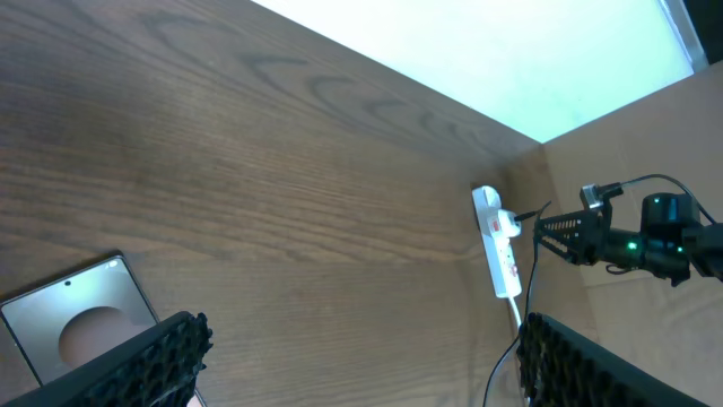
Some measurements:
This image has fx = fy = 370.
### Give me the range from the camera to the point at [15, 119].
Roughly 28.2 cm from the viewpoint.

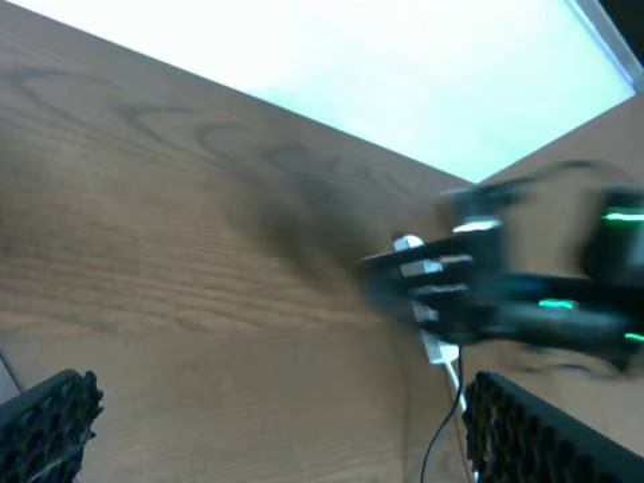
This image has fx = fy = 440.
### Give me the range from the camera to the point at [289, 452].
Roughly 44.4 cm from the viewpoint.

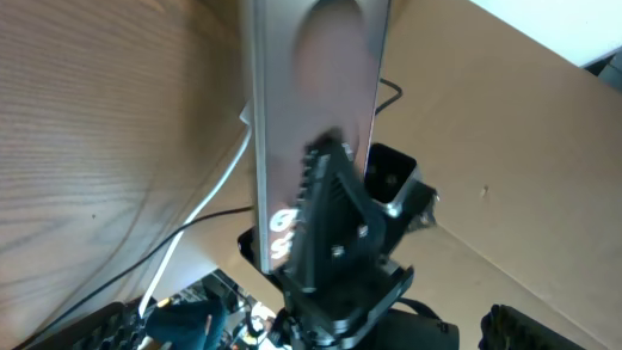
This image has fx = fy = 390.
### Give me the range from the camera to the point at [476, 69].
Roughly 80.5 cm from the viewpoint.

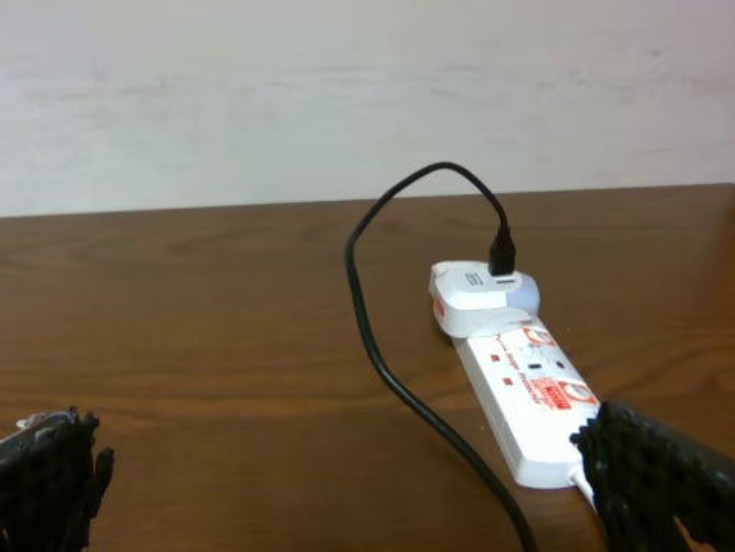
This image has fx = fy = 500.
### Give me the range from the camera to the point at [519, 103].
Roughly 58.5 cm from the viewpoint.

